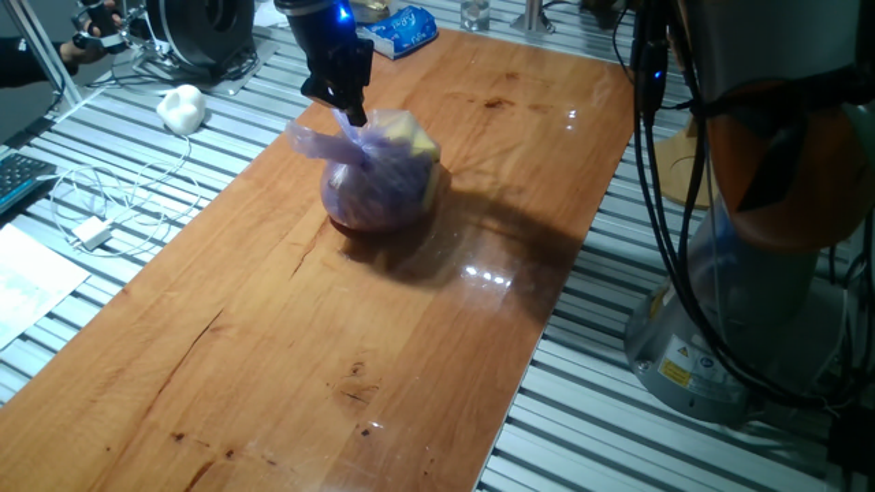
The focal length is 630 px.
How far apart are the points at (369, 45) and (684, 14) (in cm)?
41.7
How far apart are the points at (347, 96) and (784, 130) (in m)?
0.51
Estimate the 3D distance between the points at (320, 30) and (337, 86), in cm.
8.7
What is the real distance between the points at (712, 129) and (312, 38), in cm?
44.7
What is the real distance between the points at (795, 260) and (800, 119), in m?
0.12
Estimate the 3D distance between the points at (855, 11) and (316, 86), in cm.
53.5
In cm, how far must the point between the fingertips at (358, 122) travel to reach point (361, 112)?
1.7
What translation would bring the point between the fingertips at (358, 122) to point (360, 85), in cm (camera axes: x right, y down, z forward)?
0.6, -4.1, -3.5
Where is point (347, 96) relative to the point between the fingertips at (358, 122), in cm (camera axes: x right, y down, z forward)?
-0.8, -2.3, -5.0
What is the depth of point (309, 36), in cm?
72.2
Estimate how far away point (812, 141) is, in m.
0.47
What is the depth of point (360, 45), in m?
0.81
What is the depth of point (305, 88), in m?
0.75
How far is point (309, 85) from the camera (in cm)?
75.2
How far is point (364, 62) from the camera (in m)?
0.81
